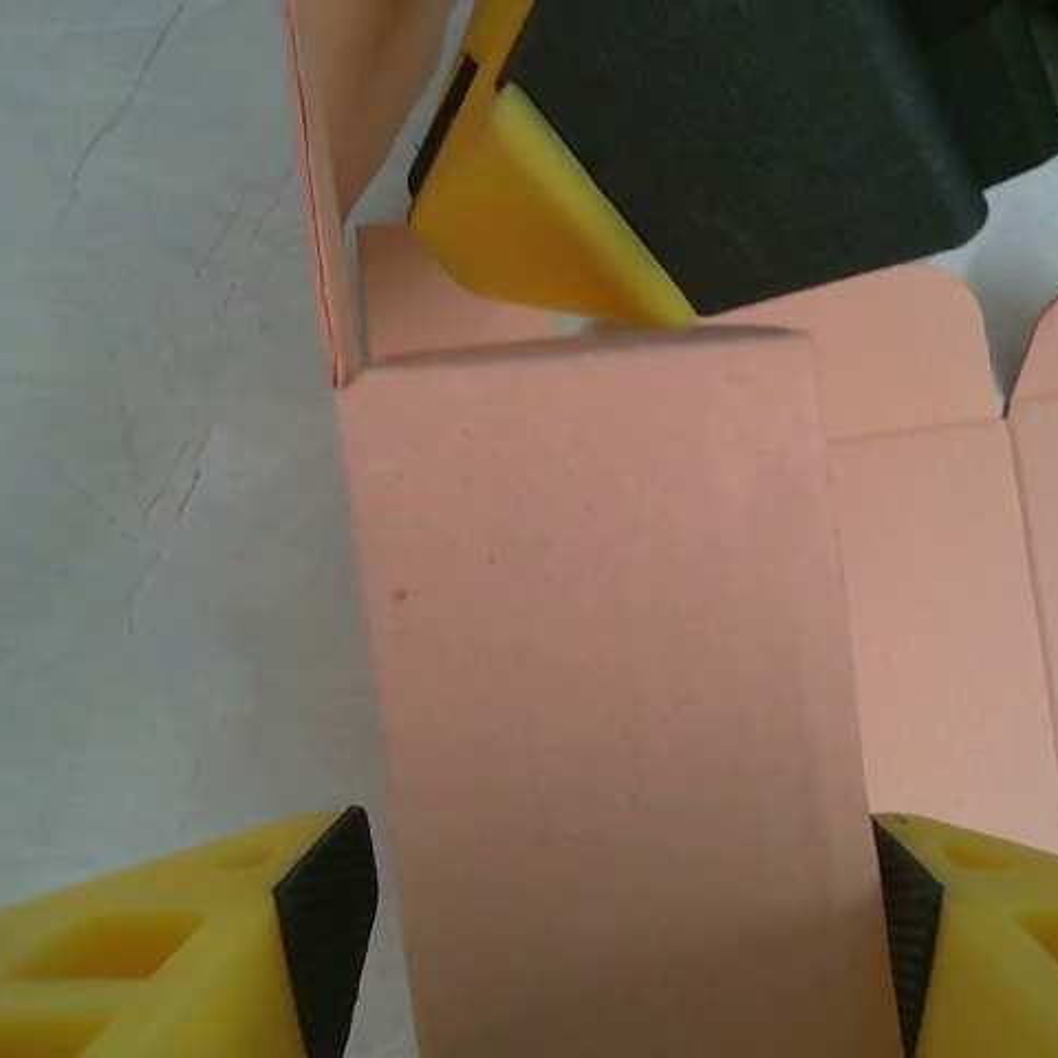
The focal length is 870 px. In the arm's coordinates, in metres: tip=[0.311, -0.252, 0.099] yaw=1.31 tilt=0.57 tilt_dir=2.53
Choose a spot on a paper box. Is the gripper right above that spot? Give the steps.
Paper box: at (594, 662)
Going straight down, the gripper lands at: (609, 859)
Offset right in the picture ≈ -0.006 m
Offset up in the picture ≈ 0.022 m
Picture right, in the arm's axes = (cos(yaw), sin(yaw)) = (cos(1.31), sin(1.31)) = (0.258, 0.966)
Picture up, in the arm's axes = (-sin(yaw), cos(yaw)) = (-0.966, 0.258)
Move = offset right × picture right + offset up × picture up = -0.006 × (0.258, 0.966) + 0.022 × (-0.966, 0.258) = (-0.023, 0.000) m
New position = tip + move = (0.311, -0.252) + (-0.023, 0.000) = (0.288, -0.252) m
Distance to move = √((-0.023)² + 0.000²) = 0.023 m
Lined up (within 0.02 m)? 0.023 ≥ 0.02, so no
